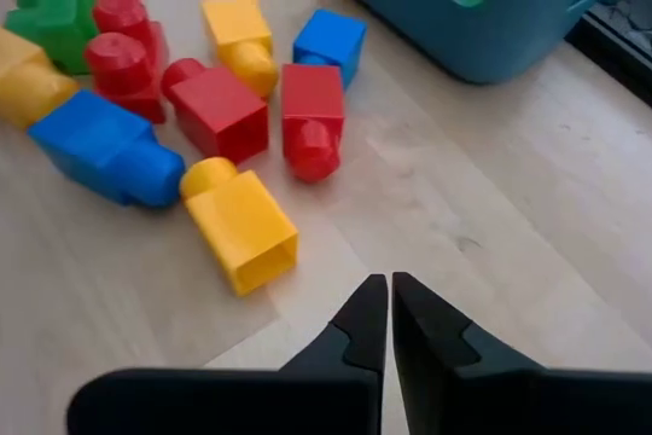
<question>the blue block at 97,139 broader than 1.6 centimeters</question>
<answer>yes</answer>
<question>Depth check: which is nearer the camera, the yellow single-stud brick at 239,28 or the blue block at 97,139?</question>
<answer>blue block</answer>
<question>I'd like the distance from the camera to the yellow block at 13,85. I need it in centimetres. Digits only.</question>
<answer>18.1</answer>
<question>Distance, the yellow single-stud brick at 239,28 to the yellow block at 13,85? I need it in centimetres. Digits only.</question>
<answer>11.1</answer>
